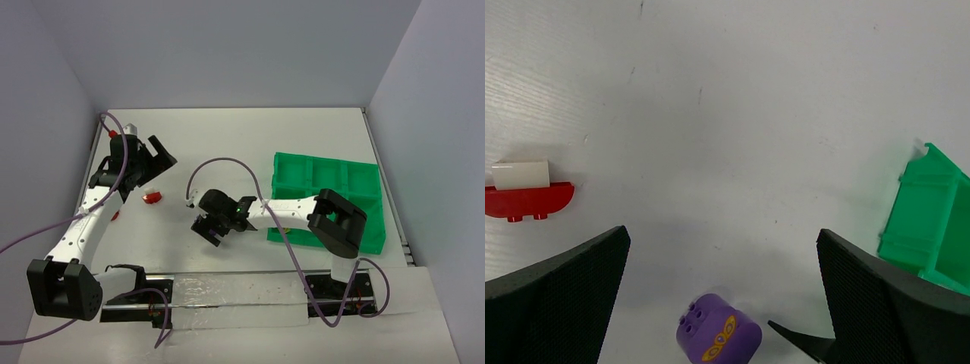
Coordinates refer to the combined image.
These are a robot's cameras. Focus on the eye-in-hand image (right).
Input: Between pixel (x=938, y=21) and pixel (x=582, y=52), which is at greater depth? Answer in a sentence.
Output: Looking at pixel (x=938, y=21) and pixel (x=582, y=52), the one further back is pixel (x=938, y=21).
Input: Pixel (x=502, y=323) is how far from the camera? In mm, please. Roughly is fine. Answer in a sentence.
Output: The distance from the camera to pixel (x=502, y=323) is 70 mm.
Input: How far into the scene is pixel (x=684, y=262), counting from the camera? In mm, please. Roughly is fine. Answer in a sentence.
Output: The picture puts pixel (x=684, y=262) at a depth of 327 mm.
Input: depth from camera for pixel (x=781, y=56)
In mm, please. Roughly is fine. Answer in a sentence.
Output: The camera is separated from pixel (x=781, y=56) by 359 mm.
Input: Range to pixel (x=811, y=3)? In mm, please. Roughly is fine. Answer in a sentence.
Output: The depth of pixel (x=811, y=3) is 372 mm.
Input: Say how far pixel (x=781, y=56) is from pixel (x=582, y=52). In mm, please. Roughly is fine. Answer in a sentence.
Output: The distance separating pixel (x=781, y=56) and pixel (x=582, y=52) is roughly 197 mm.
Input: Estimate the distance from the camera to pixel (x=701, y=167). In mm, please. Roughly is fine. Answer in a sentence.
Output: Pixel (x=701, y=167) lies at roughly 327 mm from the camera.
Input: What is the Euclidean distance between pixel (x=811, y=3) and pixel (x=701, y=167)? In mm, please. Roughly is fine. Answer in a sentence.
Output: The distance of pixel (x=811, y=3) from pixel (x=701, y=167) is about 223 mm.
